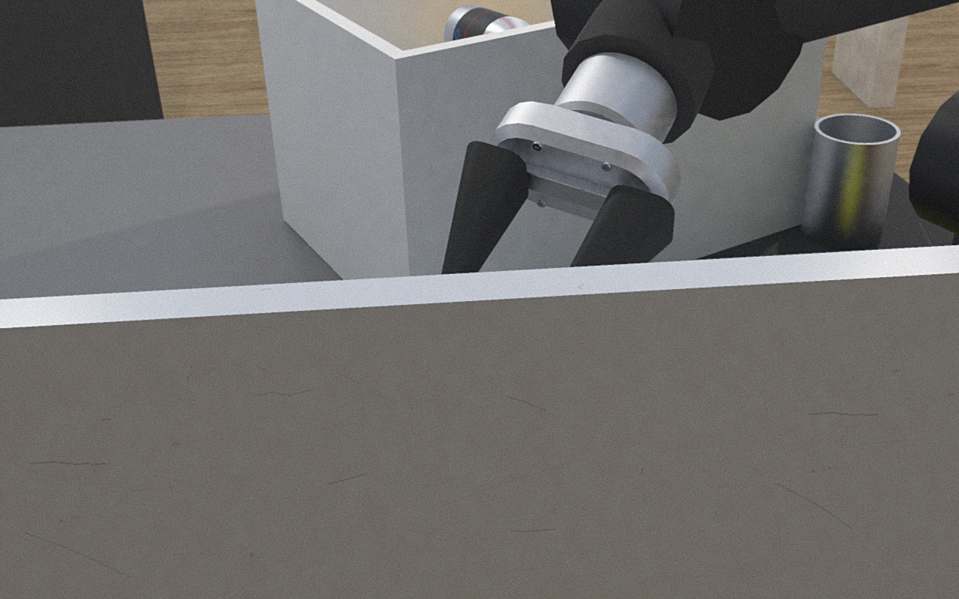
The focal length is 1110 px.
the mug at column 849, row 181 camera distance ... 35.1 in
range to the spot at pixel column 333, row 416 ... 16.1 in
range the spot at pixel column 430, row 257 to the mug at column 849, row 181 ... 14.1 in
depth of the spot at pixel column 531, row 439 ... 16.5 in
